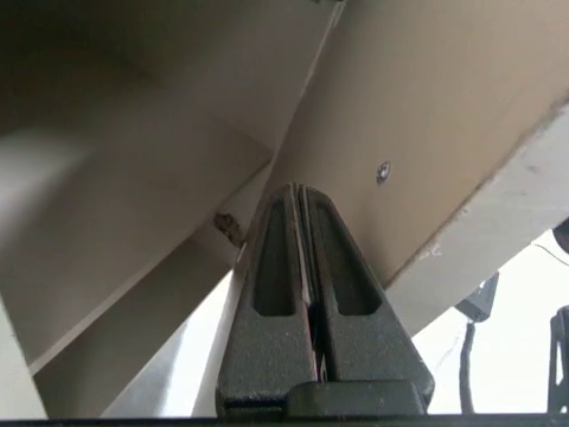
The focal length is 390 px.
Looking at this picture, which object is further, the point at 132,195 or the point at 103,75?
the point at 103,75

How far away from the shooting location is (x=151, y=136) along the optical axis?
0.458 metres

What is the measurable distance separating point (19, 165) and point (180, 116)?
196 millimetres

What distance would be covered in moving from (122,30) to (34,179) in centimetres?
25.0

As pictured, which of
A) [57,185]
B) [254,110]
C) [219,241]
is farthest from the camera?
[219,241]

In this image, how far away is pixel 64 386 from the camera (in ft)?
1.615

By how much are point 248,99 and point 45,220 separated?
0.270m

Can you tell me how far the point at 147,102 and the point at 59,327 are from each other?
31.5 centimetres

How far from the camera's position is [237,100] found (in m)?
0.494

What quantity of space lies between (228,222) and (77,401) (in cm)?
31.8

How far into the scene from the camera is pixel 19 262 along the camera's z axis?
312mm

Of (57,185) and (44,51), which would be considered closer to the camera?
(57,185)

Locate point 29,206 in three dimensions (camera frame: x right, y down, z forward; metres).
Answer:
(-0.239, -0.006, 0.349)

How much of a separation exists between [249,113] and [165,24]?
0.489 feet

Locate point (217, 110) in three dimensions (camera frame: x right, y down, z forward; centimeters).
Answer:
(-9.0, -13.8, 51.5)

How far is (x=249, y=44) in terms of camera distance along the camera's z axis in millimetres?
446

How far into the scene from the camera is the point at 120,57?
0.531 m

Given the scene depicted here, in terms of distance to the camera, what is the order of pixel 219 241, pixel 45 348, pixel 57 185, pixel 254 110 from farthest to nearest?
1. pixel 219 241
2. pixel 254 110
3. pixel 57 185
4. pixel 45 348

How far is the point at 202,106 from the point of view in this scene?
51.9cm

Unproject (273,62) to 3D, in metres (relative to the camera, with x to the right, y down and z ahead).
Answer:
(-0.013, -0.175, 0.447)

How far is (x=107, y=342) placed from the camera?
1.788 feet

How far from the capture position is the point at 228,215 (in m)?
0.601

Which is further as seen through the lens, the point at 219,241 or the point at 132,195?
the point at 219,241
